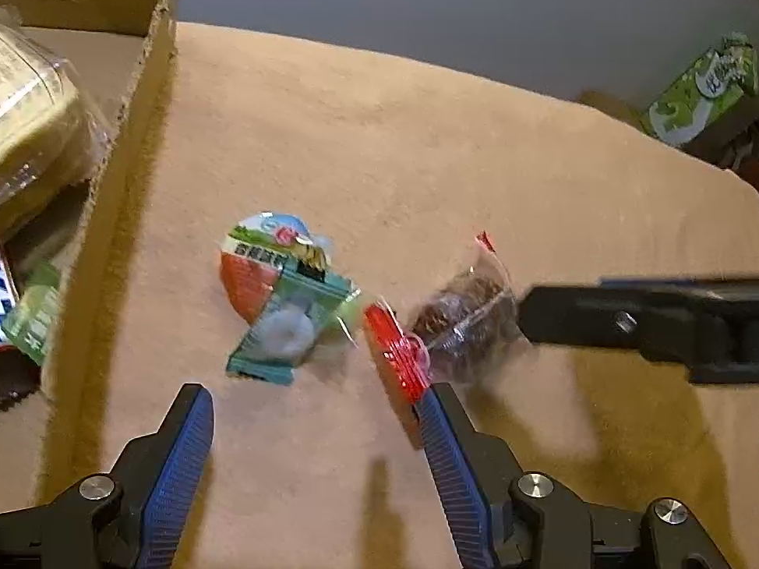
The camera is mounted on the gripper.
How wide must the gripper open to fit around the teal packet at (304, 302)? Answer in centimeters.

around 2.2 cm

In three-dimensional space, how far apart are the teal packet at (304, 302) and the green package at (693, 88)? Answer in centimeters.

around 91.7 cm

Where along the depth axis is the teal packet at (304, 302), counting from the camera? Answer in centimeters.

around 16.8 cm

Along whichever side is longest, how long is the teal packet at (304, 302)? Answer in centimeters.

around 4.6 cm

